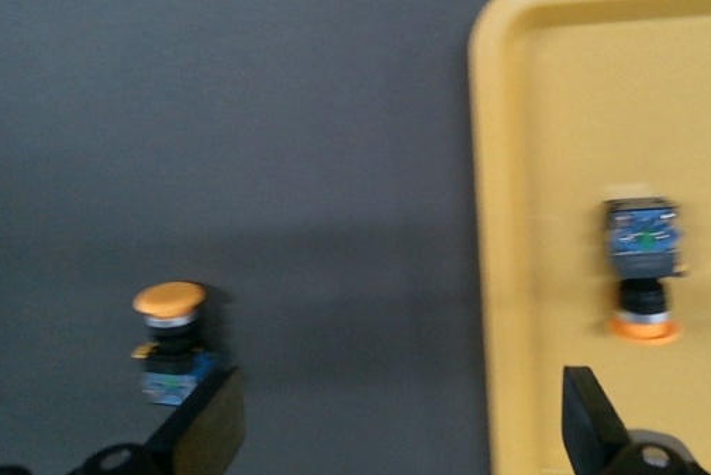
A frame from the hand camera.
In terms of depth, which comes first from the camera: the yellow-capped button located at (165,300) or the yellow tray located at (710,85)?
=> The yellow tray
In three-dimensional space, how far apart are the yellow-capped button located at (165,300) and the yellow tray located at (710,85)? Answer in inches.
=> 13.9 inches
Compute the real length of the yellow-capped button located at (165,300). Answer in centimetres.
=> 4.3 centimetres
